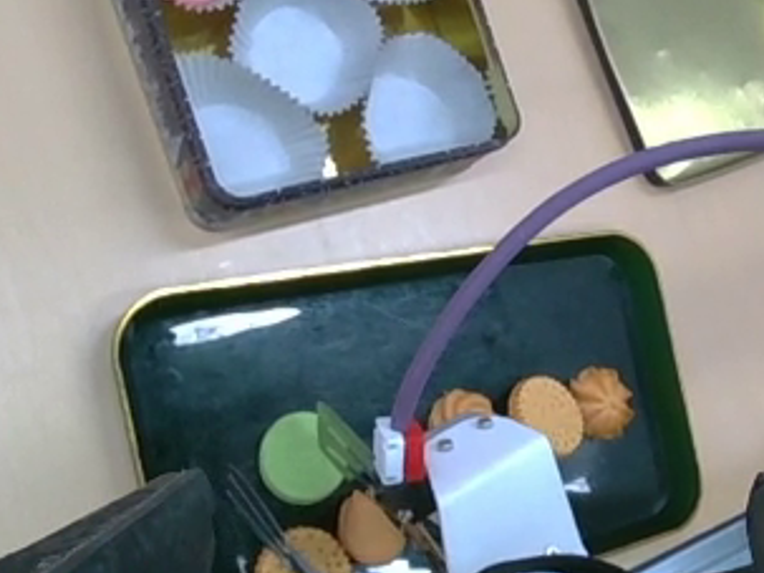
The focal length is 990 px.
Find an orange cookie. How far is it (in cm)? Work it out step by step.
Position in the image: (543, 405)
Edge pixels: (517, 384), (582, 437)
Size in the image = √((582 - 517)² + (437 - 384)²) = 84 px
True size ≈ 4.8 cm
Depth = focal length · true size / size in the image = 990 · 4.8 / 84 = 56.6 cm
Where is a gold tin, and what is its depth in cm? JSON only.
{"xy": [699, 39], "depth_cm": 66.1}
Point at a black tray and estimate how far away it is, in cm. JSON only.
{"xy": [218, 357], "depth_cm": 47.8}
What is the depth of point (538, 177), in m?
0.586
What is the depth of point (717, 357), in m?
0.642
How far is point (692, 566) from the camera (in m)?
0.614
